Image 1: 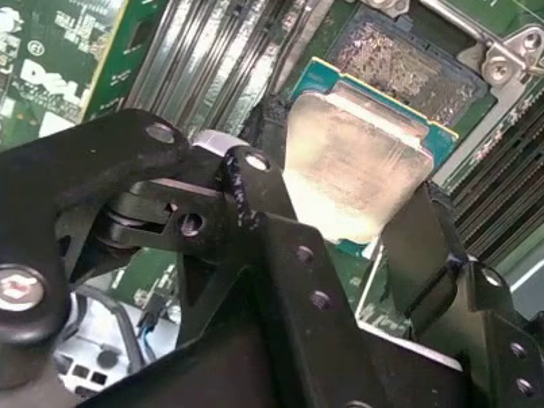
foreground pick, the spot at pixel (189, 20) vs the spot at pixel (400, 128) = the spot at pixel (400, 128)
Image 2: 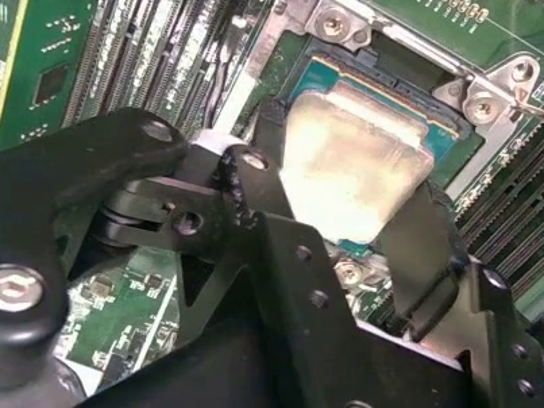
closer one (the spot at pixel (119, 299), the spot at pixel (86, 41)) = the spot at pixel (86, 41)
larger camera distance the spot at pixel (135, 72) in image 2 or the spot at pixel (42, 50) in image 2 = the spot at pixel (135, 72) in image 2
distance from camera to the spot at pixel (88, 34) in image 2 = 140 mm
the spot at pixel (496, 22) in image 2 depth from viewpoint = 131 mm
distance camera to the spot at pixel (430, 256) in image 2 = 130 mm
